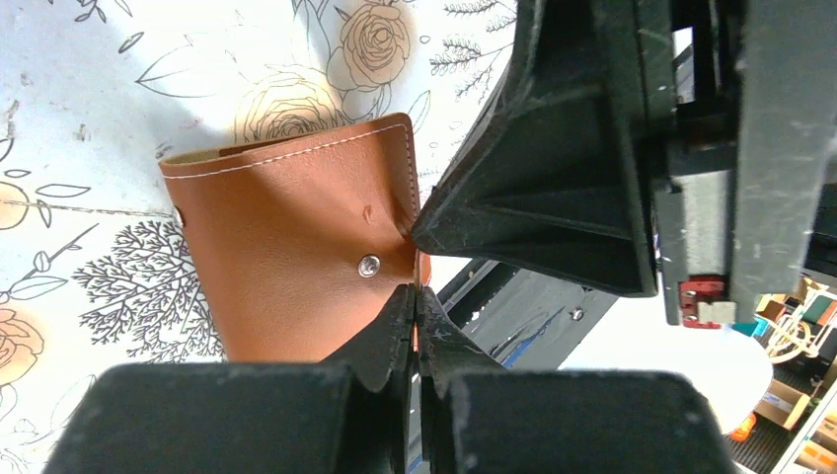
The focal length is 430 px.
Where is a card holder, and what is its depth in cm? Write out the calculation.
Pixel: (286, 257)
Endpoints: (196, 268), (410, 226)
Apparent size = sqrt((410 - 196)**2 + (268 - 226)**2) = 218 px
True size ~ 7.1 cm
Distance from the camera = focal length * true size / apparent size = 430 * 7.1 / 218 = 14.0 cm
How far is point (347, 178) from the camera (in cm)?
13.7
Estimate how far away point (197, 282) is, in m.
0.141
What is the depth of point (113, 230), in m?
0.121
